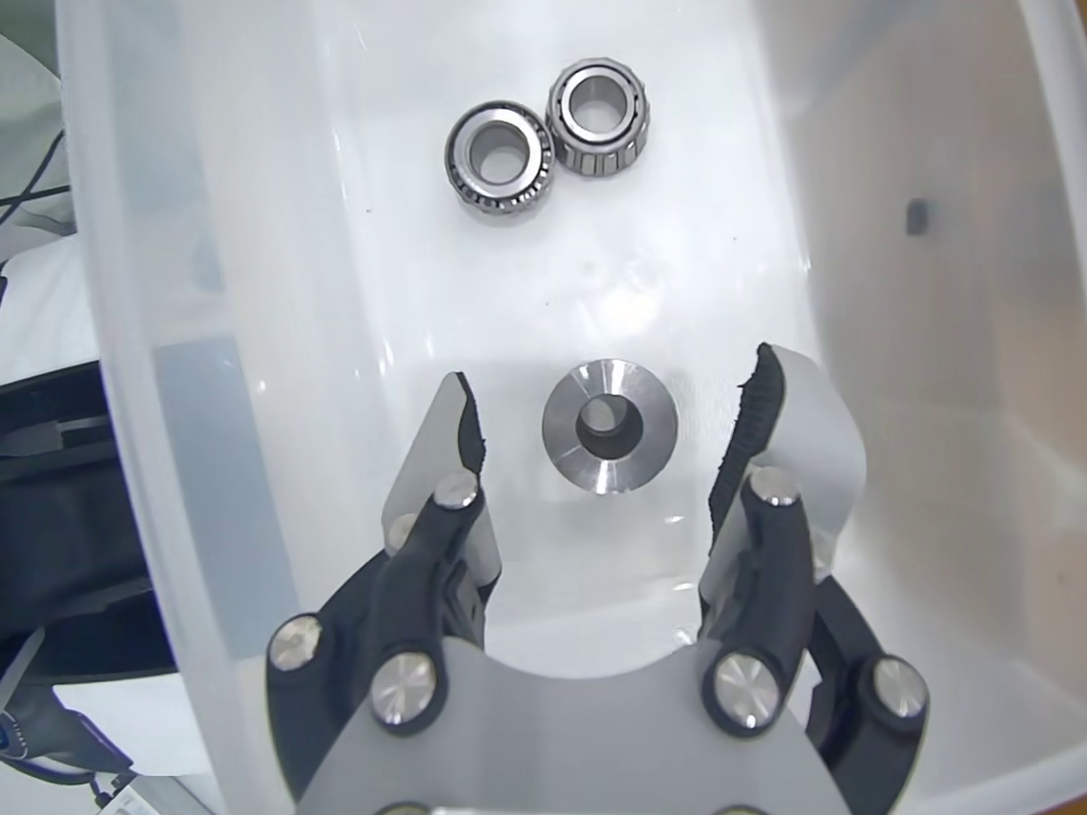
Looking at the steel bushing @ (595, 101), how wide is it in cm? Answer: Probably around 3.5 centimetres.
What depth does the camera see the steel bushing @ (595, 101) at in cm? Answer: Approximately 15.9 centimetres.
